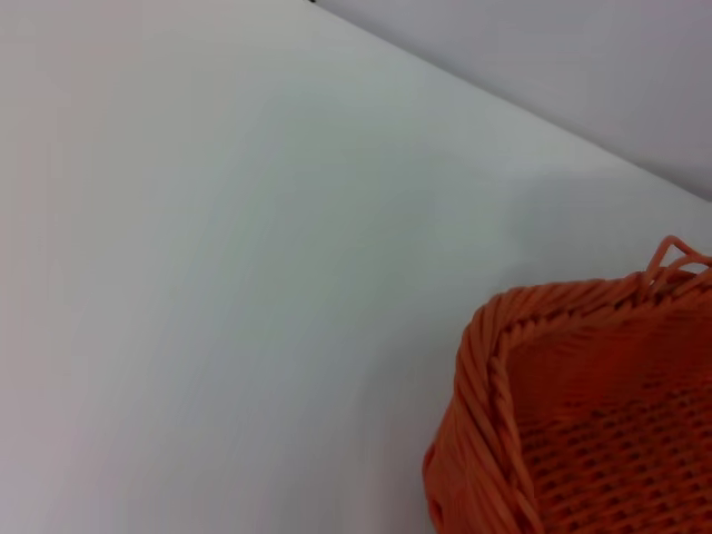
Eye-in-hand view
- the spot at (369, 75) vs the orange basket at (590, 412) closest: the orange basket at (590, 412)
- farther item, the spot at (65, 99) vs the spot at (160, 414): the spot at (65, 99)
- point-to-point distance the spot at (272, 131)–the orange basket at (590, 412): 19.2 cm
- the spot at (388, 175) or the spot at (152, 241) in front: the spot at (152, 241)
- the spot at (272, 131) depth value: 31.6 cm
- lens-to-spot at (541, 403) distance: 28.9 cm
